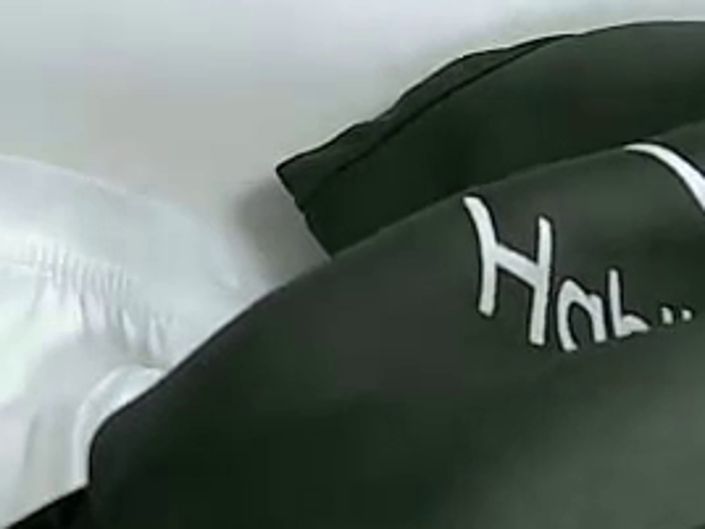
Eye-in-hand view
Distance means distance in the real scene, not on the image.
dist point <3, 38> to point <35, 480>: 9.7 centimeters
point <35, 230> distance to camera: 25.2 centimeters
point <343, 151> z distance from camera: 24.0 centimeters
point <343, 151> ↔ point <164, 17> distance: 5.3 centimeters
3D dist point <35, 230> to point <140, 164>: 2.7 centimeters
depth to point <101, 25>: 25.8 centimeters
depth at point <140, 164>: 26.0 centimeters
